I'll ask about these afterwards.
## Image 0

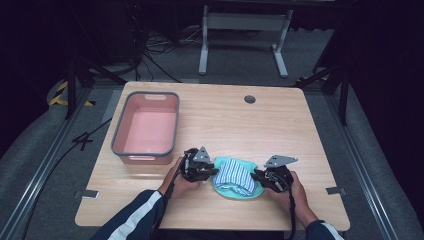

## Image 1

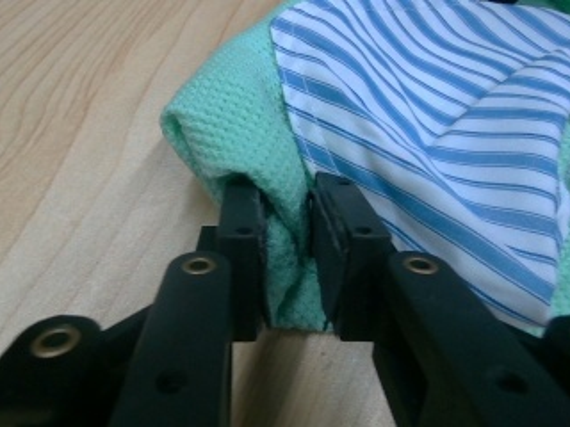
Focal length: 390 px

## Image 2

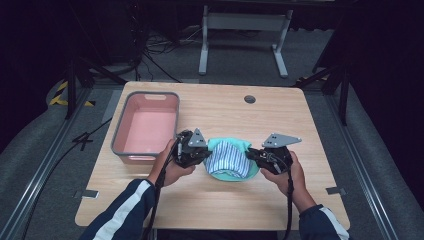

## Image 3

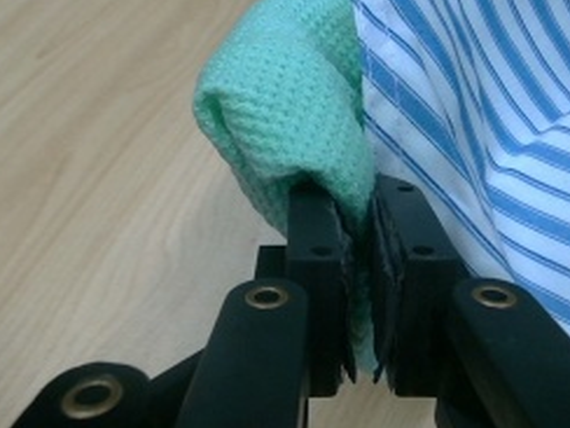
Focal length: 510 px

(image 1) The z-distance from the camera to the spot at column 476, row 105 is 13.1 centimeters.
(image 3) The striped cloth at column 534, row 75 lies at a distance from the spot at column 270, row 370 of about 11.9 centimeters.
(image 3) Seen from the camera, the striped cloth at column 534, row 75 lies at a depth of 13.7 centimeters.
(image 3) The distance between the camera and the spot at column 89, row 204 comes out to 23.4 centimeters.
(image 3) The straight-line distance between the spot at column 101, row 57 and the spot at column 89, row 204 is 9.3 centimeters.
